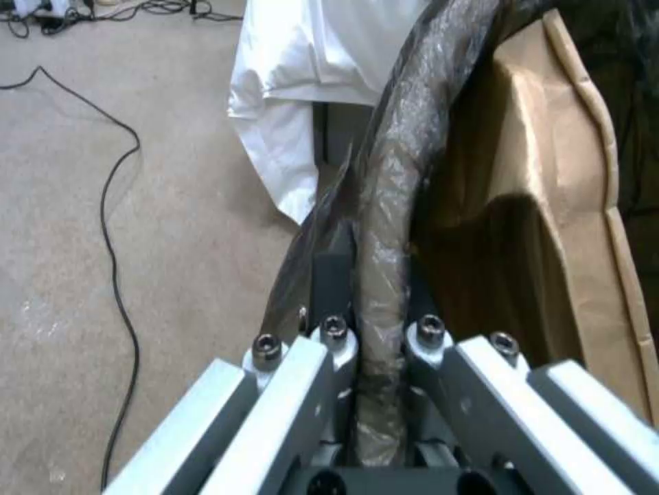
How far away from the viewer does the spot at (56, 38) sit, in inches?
47.8 in.
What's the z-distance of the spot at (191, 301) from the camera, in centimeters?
59.5 cm.
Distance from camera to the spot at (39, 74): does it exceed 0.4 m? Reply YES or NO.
YES.
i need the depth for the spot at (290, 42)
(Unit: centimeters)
56.3 cm.
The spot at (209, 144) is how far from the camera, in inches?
34.6 in.
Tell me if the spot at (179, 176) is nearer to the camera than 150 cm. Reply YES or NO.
YES.
